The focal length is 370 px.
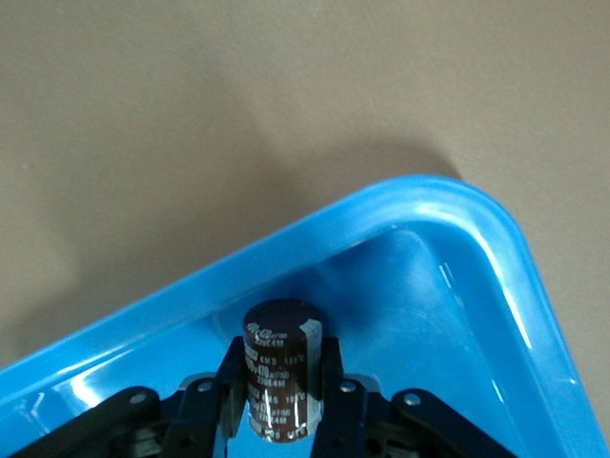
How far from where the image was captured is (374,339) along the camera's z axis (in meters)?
0.15

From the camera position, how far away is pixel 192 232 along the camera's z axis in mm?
149

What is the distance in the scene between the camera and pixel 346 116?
13.1 centimetres

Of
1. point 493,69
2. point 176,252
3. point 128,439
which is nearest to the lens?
point 128,439

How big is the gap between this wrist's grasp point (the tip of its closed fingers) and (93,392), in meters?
0.09

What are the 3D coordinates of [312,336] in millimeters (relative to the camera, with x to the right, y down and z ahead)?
(1, 36, 128)

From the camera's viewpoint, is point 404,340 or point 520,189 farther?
point 404,340

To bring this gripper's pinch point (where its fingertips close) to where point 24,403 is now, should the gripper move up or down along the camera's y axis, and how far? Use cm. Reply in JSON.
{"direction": "down", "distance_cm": 2.0}

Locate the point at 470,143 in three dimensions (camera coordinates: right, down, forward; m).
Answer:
(0.058, -0.032, 0.130)

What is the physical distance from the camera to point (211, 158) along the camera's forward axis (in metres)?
0.14

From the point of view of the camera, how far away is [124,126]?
0.14m

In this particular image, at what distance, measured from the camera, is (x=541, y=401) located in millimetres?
126

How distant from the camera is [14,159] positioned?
0.479 ft

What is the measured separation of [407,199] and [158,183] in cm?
9.6

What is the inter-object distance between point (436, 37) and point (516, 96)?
0.111 feet

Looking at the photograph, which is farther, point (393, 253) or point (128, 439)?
point (393, 253)

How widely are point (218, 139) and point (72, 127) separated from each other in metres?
0.06

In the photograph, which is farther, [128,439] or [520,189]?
[520,189]

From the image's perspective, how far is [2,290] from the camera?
0.17 metres

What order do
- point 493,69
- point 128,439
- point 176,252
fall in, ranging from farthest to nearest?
1. point 176,252
2. point 493,69
3. point 128,439

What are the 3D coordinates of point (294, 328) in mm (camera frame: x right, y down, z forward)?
(-5, 33, 129)

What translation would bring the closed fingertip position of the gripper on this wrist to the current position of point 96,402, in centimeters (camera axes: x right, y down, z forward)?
(-9.1, 1.9, 1.2)

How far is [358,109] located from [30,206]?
13.8cm

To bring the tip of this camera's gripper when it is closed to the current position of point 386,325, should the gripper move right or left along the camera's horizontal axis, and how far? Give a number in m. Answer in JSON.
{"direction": "right", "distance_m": 0.043}

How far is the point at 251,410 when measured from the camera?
0.14 metres

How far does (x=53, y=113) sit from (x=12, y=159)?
0.03 metres

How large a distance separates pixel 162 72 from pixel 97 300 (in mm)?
101
